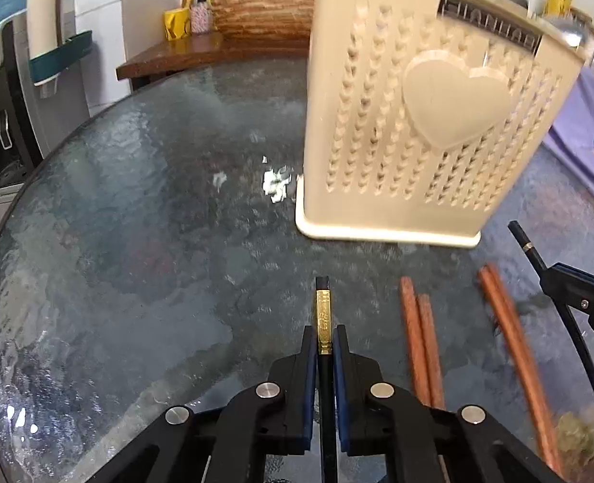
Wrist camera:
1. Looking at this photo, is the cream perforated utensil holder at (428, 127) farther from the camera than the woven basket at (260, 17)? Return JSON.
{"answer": false}
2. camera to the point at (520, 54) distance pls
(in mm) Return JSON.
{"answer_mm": 83}
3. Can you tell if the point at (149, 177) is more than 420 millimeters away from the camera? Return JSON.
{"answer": false}
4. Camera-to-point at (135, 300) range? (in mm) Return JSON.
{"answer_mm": 149}
